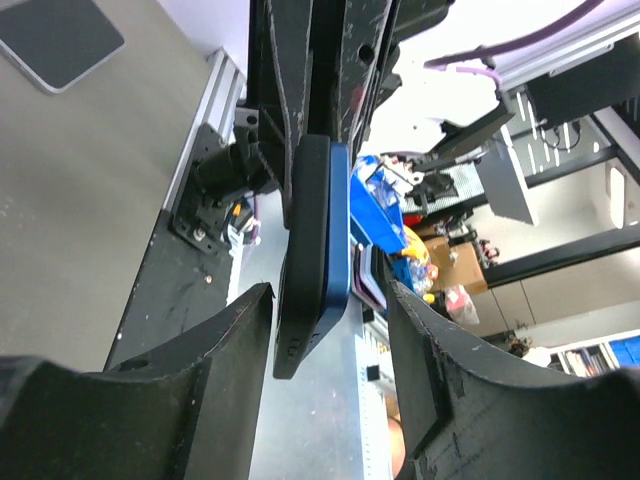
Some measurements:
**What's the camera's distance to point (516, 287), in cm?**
426.8 centimeters.

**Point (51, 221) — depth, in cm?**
30.9 centimeters.

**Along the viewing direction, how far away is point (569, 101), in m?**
0.811 meters.

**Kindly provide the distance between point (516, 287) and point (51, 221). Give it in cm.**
461.9 centimeters.

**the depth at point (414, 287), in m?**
2.959 meters.

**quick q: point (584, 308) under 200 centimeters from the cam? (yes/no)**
No.

